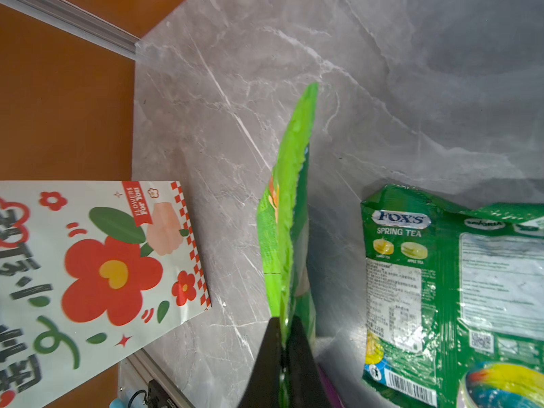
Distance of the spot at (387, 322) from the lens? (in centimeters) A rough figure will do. around 18 centimeters
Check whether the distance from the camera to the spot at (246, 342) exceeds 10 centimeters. yes
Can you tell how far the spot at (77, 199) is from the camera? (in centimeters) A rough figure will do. around 28 centimeters
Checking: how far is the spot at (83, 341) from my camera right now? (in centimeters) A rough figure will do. around 26 centimeters
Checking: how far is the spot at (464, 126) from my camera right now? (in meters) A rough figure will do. around 0.17 meters
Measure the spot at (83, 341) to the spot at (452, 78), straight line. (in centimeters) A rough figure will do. around 43 centimeters
